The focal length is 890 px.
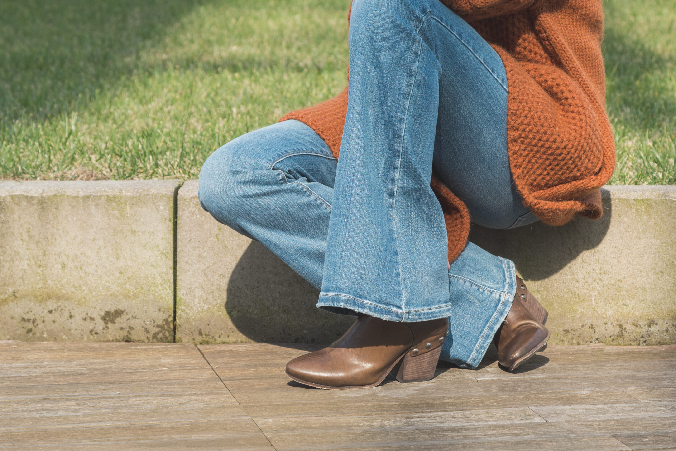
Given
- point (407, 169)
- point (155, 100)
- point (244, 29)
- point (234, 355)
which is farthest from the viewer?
point (244, 29)

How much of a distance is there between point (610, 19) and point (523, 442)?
495 centimetres

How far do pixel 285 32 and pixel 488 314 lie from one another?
12.9 ft

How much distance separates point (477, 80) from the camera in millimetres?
1946

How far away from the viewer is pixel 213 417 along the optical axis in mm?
1864

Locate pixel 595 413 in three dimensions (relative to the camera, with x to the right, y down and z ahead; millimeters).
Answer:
(539, 394, 1885)

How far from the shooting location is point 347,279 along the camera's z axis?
192 centimetres

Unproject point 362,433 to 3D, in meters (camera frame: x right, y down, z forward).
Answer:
(0.05, 0.41, 1.77)

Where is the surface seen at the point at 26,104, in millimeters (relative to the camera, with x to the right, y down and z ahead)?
(-1351, -523, 3862)

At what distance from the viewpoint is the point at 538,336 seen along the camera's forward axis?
2141mm

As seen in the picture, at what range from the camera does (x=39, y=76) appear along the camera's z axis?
179 inches

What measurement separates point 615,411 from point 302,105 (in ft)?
6.86

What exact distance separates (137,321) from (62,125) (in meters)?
1.18

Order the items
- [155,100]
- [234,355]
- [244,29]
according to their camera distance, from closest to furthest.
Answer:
[234,355]
[155,100]
[244,29]

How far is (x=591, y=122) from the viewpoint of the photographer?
204cm

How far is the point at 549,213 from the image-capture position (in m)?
2.09

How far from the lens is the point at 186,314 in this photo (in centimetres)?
250

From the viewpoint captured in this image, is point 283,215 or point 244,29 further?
point 244,29

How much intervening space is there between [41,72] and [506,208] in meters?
3.31

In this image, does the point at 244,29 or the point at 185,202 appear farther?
the point at 244,29

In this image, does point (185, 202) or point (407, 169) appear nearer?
point (407, 169)

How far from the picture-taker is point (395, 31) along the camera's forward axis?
1865mm

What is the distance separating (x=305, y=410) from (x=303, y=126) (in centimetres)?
71
